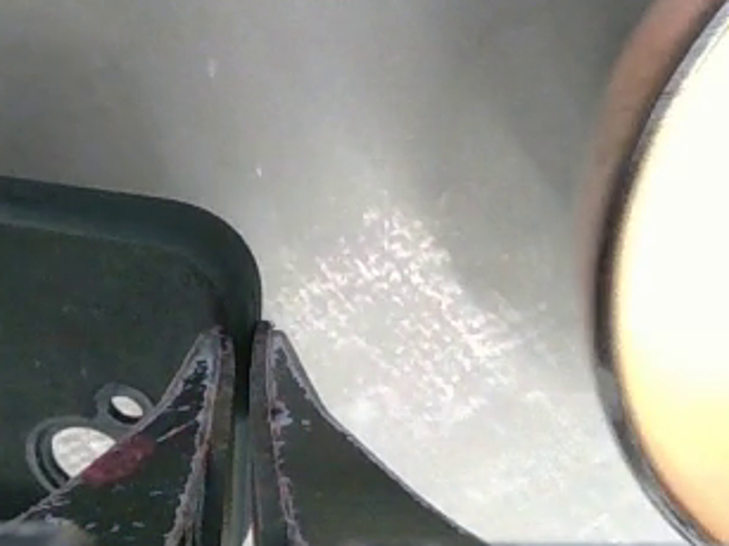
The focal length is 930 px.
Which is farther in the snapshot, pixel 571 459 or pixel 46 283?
pixel 571 459

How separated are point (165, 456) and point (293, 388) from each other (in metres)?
0.026

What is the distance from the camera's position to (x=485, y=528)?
23.0cm

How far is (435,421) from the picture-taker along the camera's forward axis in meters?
0.216

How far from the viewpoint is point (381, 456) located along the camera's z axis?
0.721 ft

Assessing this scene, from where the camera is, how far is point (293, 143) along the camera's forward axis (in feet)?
0.614

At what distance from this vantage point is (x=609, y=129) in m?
0.133

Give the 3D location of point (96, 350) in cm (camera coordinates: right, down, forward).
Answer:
(-4.8, 1.4, 16.5)

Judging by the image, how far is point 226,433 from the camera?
99 millimetres

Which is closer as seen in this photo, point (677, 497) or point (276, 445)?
point (276, 445)

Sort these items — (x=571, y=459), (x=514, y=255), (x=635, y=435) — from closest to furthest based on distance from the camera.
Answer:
(x=635, y=435) → (x=514, y=255) → (x=571, y=459)

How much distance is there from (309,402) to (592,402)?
121 mm

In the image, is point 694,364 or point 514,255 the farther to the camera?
point 514,255

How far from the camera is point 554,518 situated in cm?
22.9

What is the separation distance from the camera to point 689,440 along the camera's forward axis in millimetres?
148

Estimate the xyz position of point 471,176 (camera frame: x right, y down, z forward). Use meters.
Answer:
(0.021, -0.020, 0.192)

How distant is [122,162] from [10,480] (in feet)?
0.230

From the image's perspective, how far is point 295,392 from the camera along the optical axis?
0.113 meters

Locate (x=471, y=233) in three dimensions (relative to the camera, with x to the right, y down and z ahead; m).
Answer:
(0.022, -0.008, 0.197)

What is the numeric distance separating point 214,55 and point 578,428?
117mm

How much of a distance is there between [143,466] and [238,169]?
107mm

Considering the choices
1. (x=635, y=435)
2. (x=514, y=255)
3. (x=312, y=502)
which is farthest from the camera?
(x=514, y=255)

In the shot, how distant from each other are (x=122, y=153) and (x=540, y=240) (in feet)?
0.291
